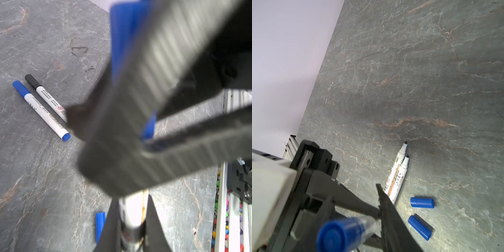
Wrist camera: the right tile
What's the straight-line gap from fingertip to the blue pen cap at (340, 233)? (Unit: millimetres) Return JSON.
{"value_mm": 28}
